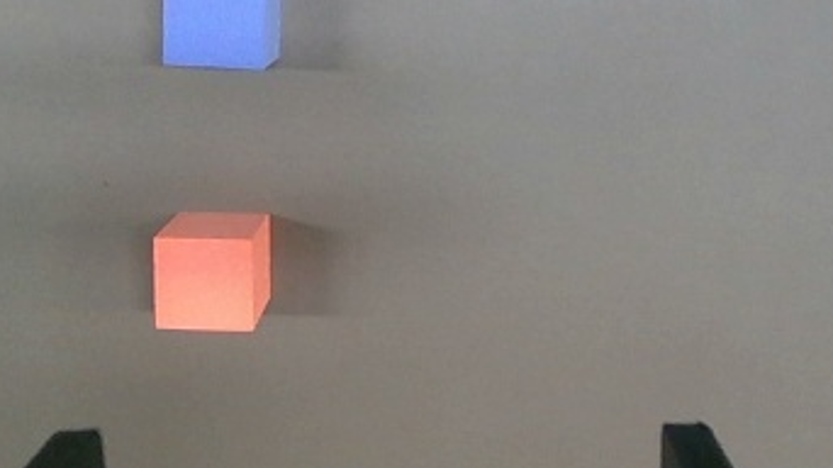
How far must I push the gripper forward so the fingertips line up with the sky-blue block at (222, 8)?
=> 40.8 centimeters forward.
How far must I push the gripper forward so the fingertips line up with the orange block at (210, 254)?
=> 41.3 centimeters forward.
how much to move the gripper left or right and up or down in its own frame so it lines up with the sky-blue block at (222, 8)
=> You'd move 11.8 centimeters left and 6.7 centimeters up.
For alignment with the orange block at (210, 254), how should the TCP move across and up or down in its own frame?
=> Shift 13.1 centimeters left and 8.5 centimeters down.
